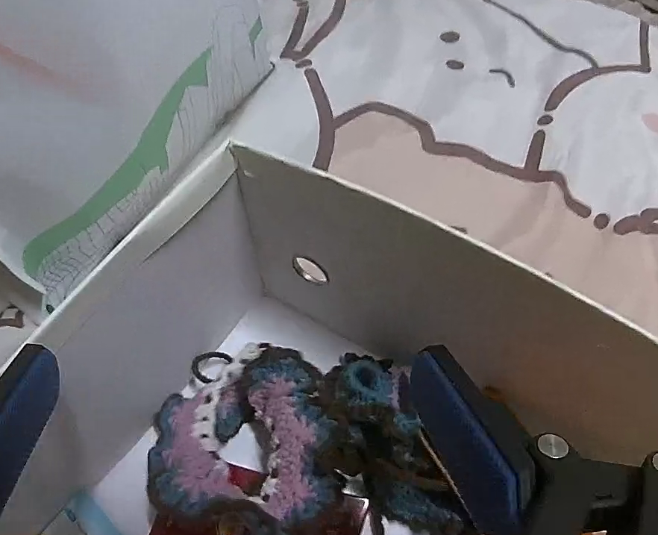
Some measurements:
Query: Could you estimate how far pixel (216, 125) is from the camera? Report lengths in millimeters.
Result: 305 mm
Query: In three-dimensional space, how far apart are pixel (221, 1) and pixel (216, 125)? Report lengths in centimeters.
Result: 8.9 cm
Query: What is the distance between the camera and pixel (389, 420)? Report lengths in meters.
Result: 0.179 m
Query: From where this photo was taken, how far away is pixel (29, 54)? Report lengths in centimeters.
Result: 15.5 cm
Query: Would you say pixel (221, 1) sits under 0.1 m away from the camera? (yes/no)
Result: no
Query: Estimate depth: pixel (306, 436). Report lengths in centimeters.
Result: 17.4 cm
